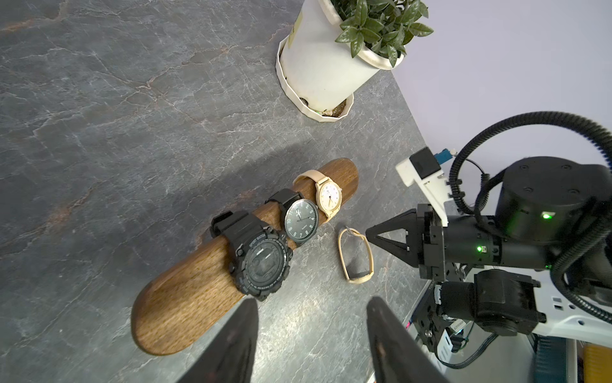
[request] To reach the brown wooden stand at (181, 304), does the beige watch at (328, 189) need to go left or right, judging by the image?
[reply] left
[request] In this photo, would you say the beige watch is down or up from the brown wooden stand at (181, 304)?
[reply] up
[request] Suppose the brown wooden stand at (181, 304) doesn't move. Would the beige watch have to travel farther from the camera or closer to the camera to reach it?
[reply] closer
